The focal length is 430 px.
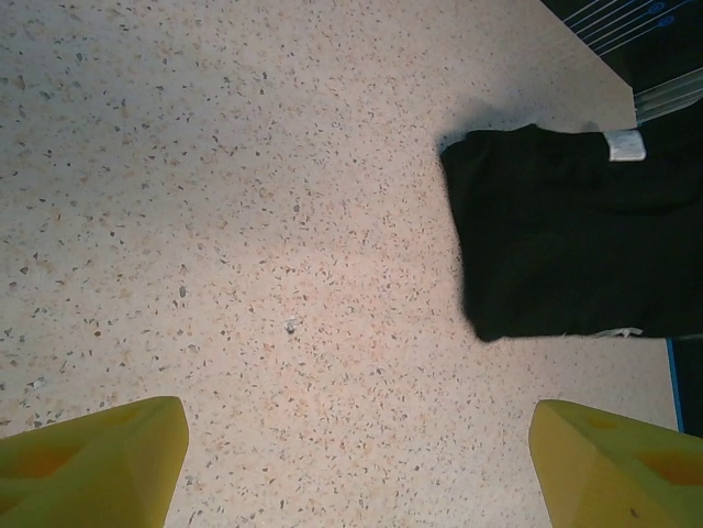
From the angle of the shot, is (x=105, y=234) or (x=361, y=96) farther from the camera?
(x=361, y=96)

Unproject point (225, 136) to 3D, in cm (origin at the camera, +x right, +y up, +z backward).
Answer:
(-7.0, 7.1, -23.9)

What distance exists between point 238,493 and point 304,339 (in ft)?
0.28

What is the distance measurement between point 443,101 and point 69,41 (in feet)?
0.91

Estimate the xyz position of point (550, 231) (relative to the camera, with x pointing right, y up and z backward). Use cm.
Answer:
(15.7, 2.5, -33.5)

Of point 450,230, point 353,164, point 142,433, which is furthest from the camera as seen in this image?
point 450,230

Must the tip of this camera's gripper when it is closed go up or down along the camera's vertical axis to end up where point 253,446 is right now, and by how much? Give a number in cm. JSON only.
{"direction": "down", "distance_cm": 6.1}

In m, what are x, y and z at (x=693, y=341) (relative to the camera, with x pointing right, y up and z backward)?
(0.526, -0.120, -0.650)

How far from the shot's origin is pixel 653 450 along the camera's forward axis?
0.07 meters

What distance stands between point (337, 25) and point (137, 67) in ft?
0.50

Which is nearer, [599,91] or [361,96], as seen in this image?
[361,96]

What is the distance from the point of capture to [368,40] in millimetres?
324

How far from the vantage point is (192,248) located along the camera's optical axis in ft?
0.72

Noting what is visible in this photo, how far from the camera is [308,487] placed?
0.24m

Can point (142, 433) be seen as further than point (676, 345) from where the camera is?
No

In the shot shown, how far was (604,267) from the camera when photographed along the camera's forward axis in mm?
342

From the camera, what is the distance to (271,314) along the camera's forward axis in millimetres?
240

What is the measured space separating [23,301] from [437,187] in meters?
0.28

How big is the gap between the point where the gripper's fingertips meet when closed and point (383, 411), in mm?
196

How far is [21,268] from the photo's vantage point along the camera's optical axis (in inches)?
6.82

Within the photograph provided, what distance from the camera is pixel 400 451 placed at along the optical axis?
281 millimetres

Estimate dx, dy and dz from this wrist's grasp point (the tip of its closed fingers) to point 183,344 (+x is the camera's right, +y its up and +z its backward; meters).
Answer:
(-0.083, -0.005, -0.115)

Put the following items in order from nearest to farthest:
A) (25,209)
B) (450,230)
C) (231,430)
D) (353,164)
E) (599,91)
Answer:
1. (25,209)
2. (231,430)
3. (353,164)
4. (450,230)
5. (599,91)

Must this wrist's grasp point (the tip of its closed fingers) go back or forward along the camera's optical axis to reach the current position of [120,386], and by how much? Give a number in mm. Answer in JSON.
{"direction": "forward", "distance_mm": 95}

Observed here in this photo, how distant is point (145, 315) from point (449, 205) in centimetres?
24.7

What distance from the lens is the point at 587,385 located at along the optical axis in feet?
1.50

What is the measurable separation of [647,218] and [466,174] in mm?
150
